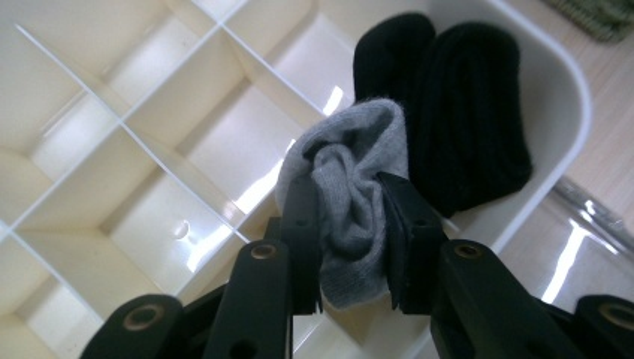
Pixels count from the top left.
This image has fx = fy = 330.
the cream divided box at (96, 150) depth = 128 millimetres
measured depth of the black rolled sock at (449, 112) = 111 millimetres
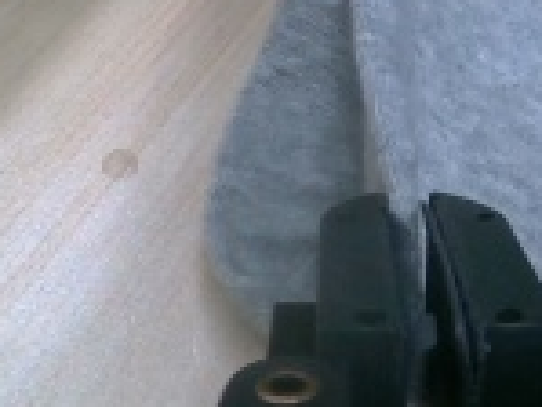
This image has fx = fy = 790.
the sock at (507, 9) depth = 155 millimetres
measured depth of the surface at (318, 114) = 135 millimetres
